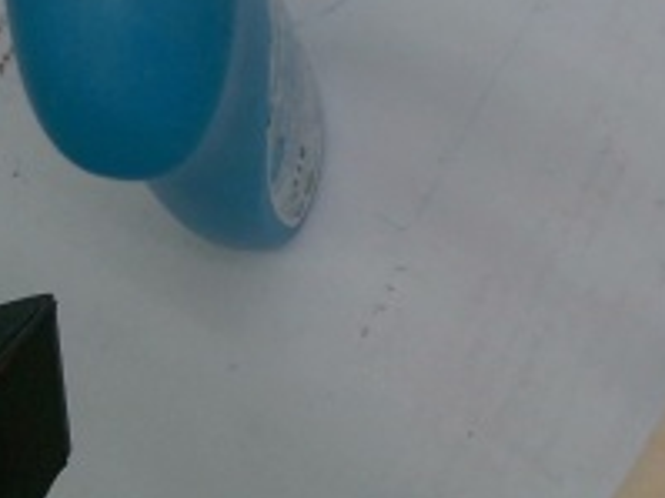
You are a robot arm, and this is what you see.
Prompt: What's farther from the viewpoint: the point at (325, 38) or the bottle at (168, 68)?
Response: Between the point at (325, 38) and the bottle at (168, 68), the greater distance from the camera belongs to the point at (325, 38).

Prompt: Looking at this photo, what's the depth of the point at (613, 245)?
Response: Along the camera's viewing axis, the point at (613, 245) is 12 in out.

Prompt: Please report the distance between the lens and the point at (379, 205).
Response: The z-distance from the camera to the point at (379, 205) is 12 in.

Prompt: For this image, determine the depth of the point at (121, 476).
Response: The depth of the point at (121, 476) is 12 in.

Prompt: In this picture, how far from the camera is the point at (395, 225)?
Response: The camera is separated from the point at (395, 225) by 12 in.

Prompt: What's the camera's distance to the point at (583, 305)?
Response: The depth of the point at (583, 305) is 11 in.

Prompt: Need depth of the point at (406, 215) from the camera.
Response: In this image, the depth of the point at (406, 215) is roughly 12 in.

